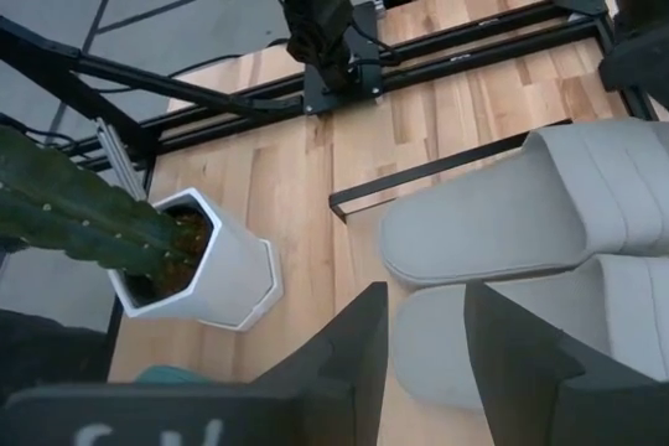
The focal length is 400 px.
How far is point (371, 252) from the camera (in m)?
0.511
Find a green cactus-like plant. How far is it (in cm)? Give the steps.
Position in the image: (67, 212)
Edge pixels: (68, 255), (104, 181)
Apparent size = sqrt((104 - 68)^2 + (255 - 181)^2) = 82 px
Actual size: about 6.7 cm
Depth = focal length * actual size / apparent size = 400 * 6.7 / 82 = 32.7 cm
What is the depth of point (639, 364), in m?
0.208
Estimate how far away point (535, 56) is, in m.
0.572
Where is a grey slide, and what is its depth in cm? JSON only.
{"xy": [612, 186], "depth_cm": 24.8}
